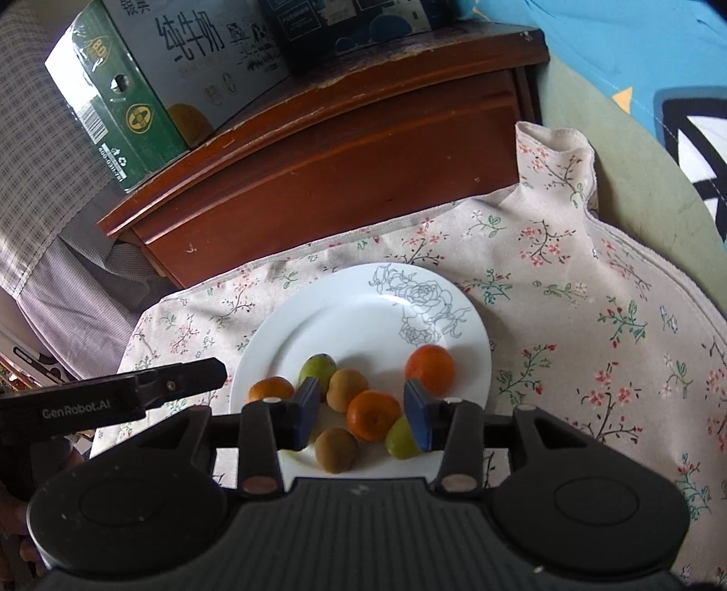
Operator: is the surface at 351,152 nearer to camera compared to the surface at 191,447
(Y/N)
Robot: N.
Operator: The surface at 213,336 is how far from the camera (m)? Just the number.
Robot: 0.343
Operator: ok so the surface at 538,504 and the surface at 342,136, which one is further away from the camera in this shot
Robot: surface at 342,136
